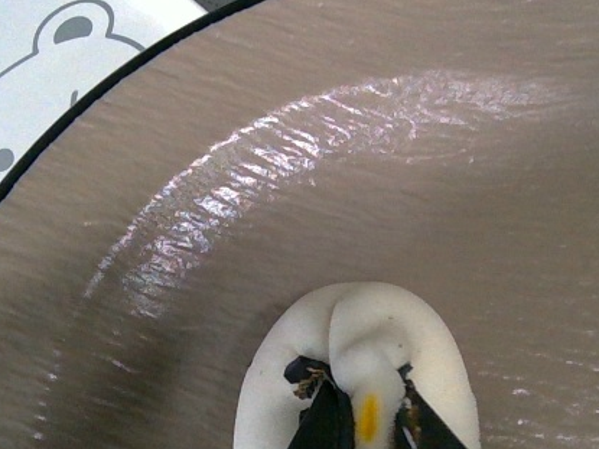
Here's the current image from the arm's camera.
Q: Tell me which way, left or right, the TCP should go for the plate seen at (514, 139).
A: right
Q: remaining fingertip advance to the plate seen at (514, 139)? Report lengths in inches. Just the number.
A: 2.2
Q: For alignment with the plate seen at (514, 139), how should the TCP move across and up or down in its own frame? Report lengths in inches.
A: 1.6 right; 1.2 up
